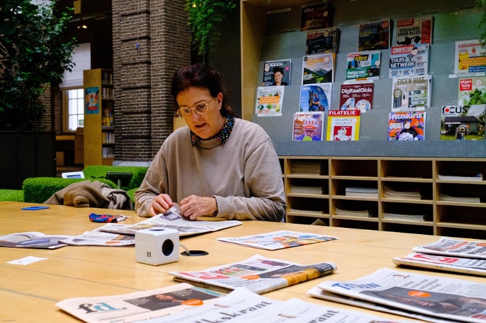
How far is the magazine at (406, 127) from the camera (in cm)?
416.0
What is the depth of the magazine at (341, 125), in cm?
444.1
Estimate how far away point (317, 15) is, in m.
4.891
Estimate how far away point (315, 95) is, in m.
4.711
